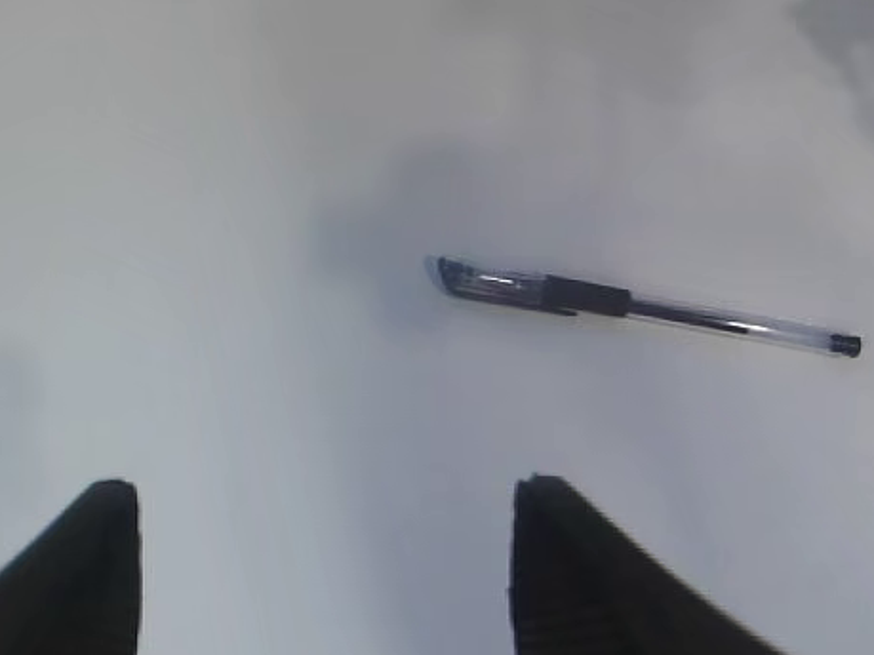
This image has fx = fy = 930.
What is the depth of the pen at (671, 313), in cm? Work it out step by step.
Physical span ≈ 15.0 cm
Edge pixels: (440, 275), (860, 345)
Span in the image = sqrt((860 - 440)^2 + (345 - 275)^2) = 426 px
Distance = focal length * physical span / span in the image = 930 * 15.0 / 426 = 32.7 cm
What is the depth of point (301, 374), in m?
0.33
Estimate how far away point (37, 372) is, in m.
0.32
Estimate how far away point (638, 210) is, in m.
0.34
